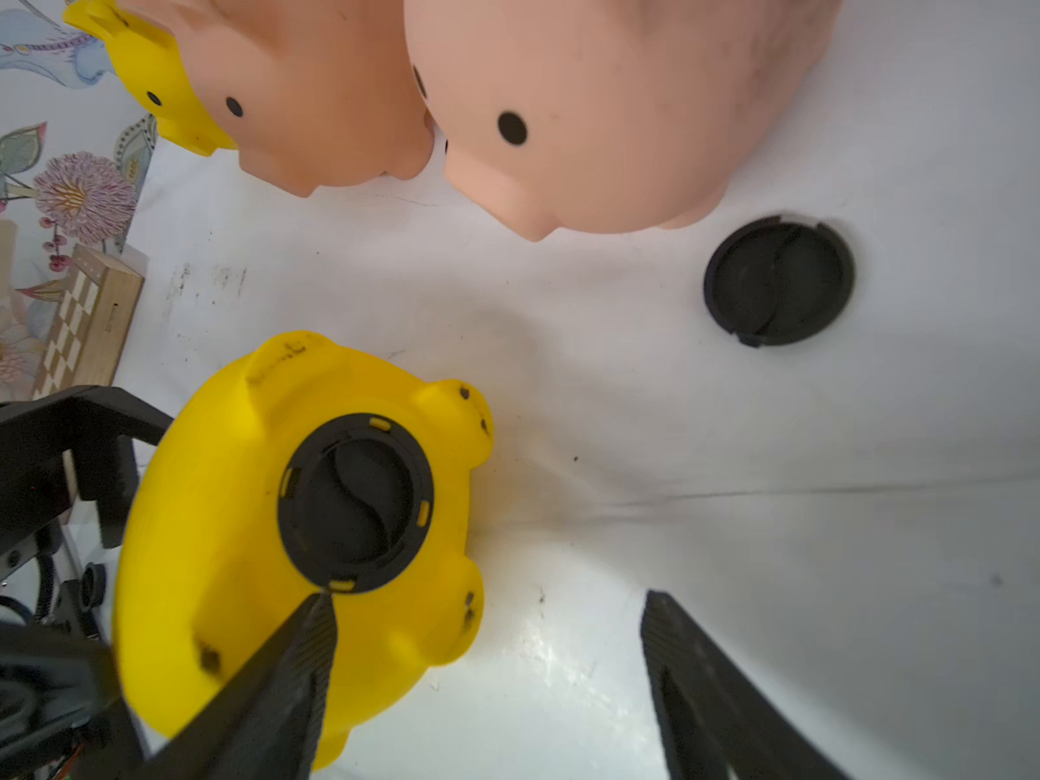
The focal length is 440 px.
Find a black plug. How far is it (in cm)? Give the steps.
Position in the image: (357, 498)
Edges: (280, 488), (430, 518)
Size in the image = √((430 − 280)² + (518 − 488)²) = 153 px
Physical size ≈ 4.2 cm
Distance from the camera = focal length × physical size ÷ size in the image = 440 × 4.2 ÷ 153 = 12.1 cm
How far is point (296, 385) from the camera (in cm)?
12.0
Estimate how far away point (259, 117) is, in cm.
16.3
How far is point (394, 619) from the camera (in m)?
0.121
